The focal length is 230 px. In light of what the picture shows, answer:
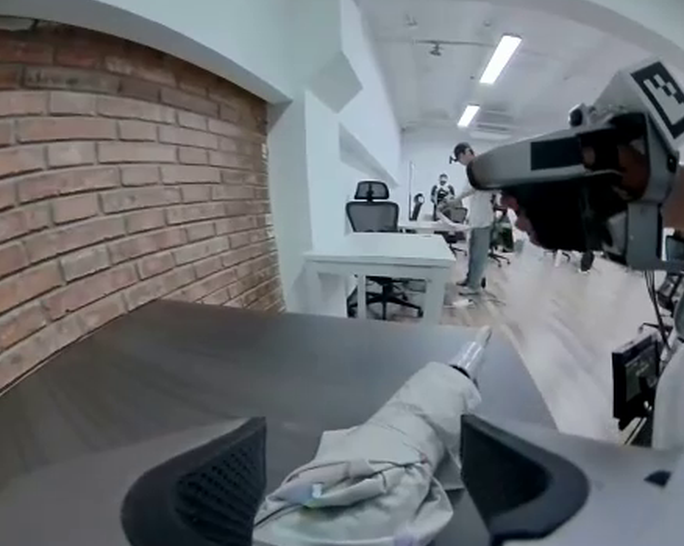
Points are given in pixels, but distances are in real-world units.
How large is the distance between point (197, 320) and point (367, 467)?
44.7cm

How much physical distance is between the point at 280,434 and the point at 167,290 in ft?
2.020

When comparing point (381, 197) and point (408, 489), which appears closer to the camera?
point (408, 489)

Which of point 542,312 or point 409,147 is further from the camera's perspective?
point 409,147

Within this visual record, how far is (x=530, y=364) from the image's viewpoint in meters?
1.234

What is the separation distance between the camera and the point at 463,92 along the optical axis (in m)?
3.699

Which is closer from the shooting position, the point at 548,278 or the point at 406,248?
the point at 406,248

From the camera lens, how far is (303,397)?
0.231 meters

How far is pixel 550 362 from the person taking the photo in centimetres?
119.9

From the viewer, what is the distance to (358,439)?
0.129 m

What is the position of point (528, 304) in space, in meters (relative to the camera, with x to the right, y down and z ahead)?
(2.023, 0.302, 2.091)

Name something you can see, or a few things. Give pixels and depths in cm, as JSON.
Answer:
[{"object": "table", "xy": [181, 373], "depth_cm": 27.4}]

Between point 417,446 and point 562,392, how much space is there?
160.0cm

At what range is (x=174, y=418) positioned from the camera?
0.198m

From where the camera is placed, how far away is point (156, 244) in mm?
572

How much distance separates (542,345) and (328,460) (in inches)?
81.83

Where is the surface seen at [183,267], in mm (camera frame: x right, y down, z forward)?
(-481, -26, 660)

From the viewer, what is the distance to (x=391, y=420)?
144 mm
